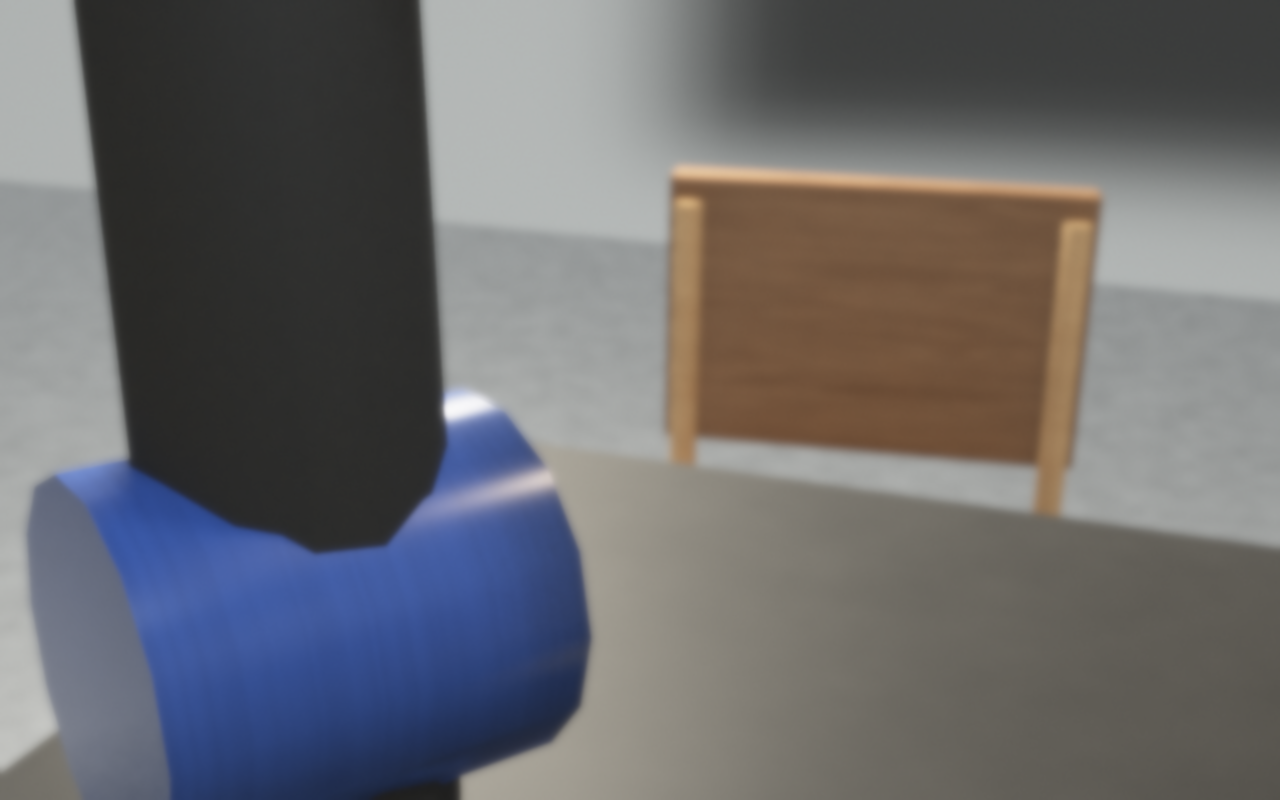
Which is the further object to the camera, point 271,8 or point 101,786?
point 101,786

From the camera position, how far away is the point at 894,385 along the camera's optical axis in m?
1.559

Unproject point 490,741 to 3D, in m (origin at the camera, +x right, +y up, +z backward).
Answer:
(-0.040, -0.090, -0.405)

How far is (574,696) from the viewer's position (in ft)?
1.363

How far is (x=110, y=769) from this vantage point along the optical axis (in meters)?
0.385

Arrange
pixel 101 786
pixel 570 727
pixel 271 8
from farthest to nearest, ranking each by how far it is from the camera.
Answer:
pixel 570 727
pixel 101 786
pixel 271 8

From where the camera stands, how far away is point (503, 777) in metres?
0.640

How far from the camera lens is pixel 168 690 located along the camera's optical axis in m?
0.342

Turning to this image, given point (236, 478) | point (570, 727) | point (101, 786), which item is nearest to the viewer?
point (236, 478)

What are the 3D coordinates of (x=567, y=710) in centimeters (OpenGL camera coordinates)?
(-2.0, -8.5, -41.7)

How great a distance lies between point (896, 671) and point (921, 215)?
843mm

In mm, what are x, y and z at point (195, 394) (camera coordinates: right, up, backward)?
(-104, 1, -358)

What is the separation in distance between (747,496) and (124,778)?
1.935ft

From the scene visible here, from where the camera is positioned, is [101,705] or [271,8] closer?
[271,8]

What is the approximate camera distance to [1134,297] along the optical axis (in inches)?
172.57

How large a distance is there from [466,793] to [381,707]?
0.270m

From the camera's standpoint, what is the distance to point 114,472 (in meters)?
0.377

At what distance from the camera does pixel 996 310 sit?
151.3cm

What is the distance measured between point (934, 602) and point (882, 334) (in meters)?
0.770

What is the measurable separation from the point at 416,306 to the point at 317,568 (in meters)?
0.068

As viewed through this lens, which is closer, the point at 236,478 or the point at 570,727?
the point at 236,478

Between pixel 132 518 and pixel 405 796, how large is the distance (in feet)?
0.346

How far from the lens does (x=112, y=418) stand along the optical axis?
330.5 centimetres
